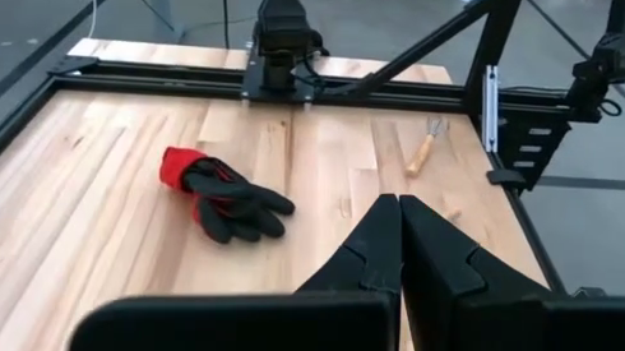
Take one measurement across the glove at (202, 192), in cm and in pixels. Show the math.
Real size ≈ 17.7 cm
Endpoints: (161, 168), (279, 236)
Apparent size = √((279 - 161)² + (236 - 168)²) = 136 px
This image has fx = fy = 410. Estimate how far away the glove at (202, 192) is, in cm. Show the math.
Distance from the camera = focal length · real size / apparent size = 410 · 17.7 / 136 = 53.4 cm
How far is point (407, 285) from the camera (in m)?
0.088
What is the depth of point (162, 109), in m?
0.683
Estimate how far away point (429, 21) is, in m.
3.430
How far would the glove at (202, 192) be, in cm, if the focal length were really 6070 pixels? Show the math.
Distance from the camera = focal length · real size / apparent size = 6070 · 17.7 / 136 = 790.0 cm
